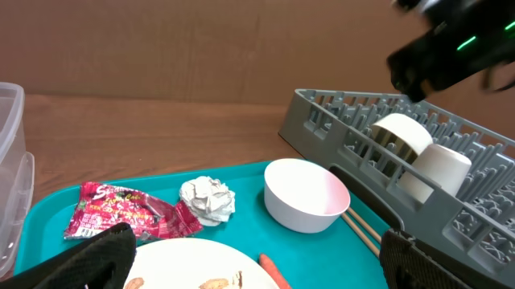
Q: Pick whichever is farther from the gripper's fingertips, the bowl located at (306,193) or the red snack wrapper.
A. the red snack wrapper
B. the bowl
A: B
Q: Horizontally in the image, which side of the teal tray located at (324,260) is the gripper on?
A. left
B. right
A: A
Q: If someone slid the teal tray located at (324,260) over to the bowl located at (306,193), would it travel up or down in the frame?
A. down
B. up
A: B
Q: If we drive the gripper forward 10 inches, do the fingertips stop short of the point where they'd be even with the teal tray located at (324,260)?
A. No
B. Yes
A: A
